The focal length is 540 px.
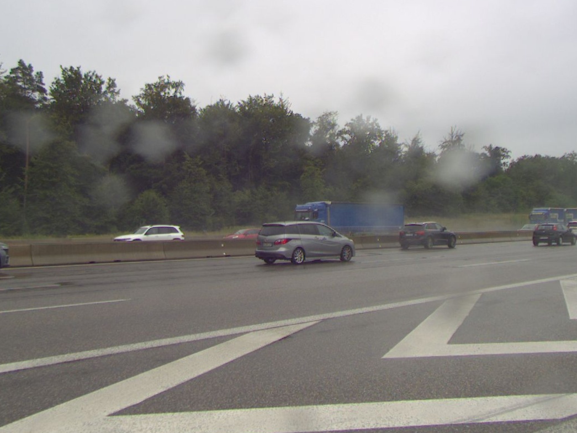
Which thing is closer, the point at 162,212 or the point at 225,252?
the point at 225,252

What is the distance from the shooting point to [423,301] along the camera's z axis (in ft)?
31.4

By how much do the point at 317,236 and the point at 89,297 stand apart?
12590 millimetres

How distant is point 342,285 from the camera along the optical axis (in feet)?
38.8

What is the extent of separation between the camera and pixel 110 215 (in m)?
70.6

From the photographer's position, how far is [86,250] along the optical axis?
71.4 ft

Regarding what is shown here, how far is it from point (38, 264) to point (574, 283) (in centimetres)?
1759

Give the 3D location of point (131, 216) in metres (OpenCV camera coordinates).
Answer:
(-22.43, 0.02, 75.29)

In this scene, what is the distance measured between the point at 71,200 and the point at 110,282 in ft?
191

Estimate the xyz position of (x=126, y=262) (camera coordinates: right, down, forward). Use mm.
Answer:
(-7047, 1899, 22954)

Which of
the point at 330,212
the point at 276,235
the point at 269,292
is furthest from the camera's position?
the point at 330,212

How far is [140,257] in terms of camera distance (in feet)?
76.4

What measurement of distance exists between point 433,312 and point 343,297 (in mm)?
1891

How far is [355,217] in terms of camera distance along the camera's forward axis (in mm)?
59419

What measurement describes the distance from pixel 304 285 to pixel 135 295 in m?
3.71

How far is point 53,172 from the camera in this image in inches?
2599

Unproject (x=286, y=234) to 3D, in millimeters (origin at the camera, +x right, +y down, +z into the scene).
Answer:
(-114, 625, 20143)

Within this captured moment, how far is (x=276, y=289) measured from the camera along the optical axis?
432 inches

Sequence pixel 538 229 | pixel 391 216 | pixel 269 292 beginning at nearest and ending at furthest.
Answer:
1. pixel 269 292
2. pixel 538 229
3. pixel 391 216

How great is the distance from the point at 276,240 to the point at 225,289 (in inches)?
341

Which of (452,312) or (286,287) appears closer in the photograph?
(452,312)

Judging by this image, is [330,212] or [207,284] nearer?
[207,284]

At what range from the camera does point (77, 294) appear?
1024 centimetres
